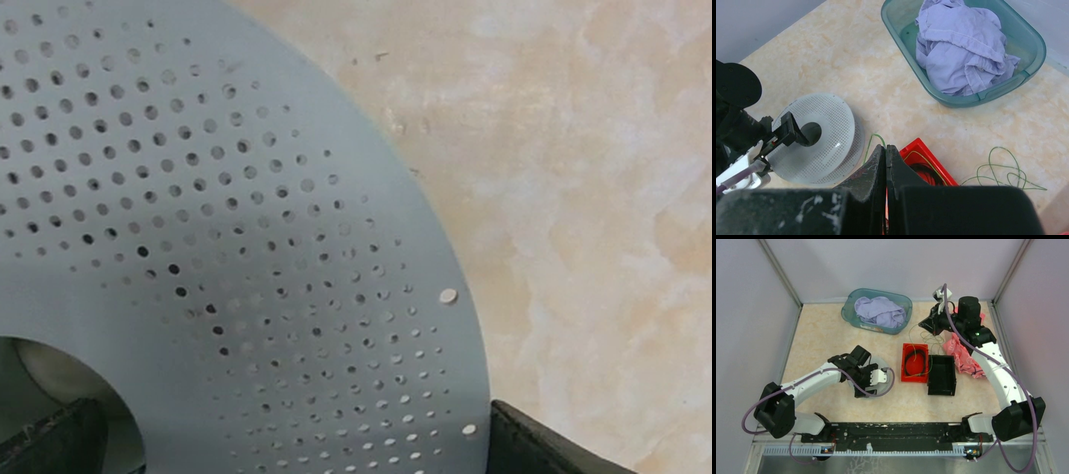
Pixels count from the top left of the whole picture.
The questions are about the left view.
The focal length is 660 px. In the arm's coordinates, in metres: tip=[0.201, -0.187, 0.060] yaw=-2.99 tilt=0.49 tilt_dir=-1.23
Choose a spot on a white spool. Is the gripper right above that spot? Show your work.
White spool: pixel (91, 168)
Going straight down, the gripper lands at: (289, 419)
Gap right in the picture ≈ -0.033 m
Gap up in the picture ≈ 0.058 m
Picture right, in the arm's axes = (cos(yaw), sin(yaw)) = (cos(-2.99), sin(-2.99)) = (-0.989, -0.151)
Picture up, in the arm's axes = (-sin(yaw), cos(yaw)) = (0.151, -0.989)
Move = gap right × picture right + gap up × picture up = -0.033 × (-0.989, -0.151) + 0.058 × (0.151, -0.989) = (0.041, -0.052) m
Goal = tip + move = (0.201, -0.187) + (0.041, -0.052) = (0.242, -0.239) m
Distance to move = √(0.041² + (-0.052)²) = 0.066 m
Lined up (within 0.02 m)? 0.066 ≥ 0.02, so no
